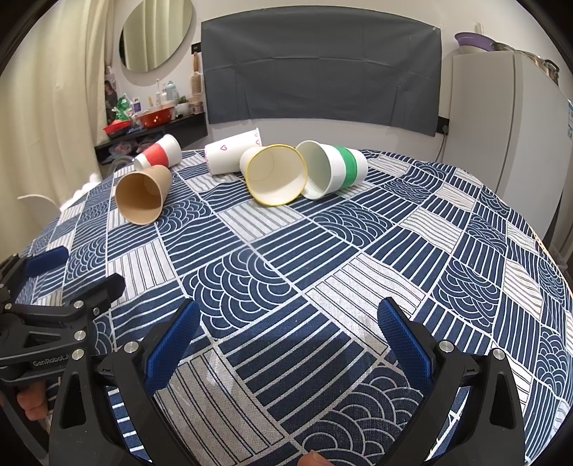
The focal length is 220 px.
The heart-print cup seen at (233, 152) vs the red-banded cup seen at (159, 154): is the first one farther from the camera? No.
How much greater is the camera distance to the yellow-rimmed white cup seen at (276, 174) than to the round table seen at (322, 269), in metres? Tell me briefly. 0.084 m farther.
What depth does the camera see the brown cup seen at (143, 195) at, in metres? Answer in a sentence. It's about 0.273 m away.
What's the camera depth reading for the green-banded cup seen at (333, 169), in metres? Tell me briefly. 0.232 m, roughly.
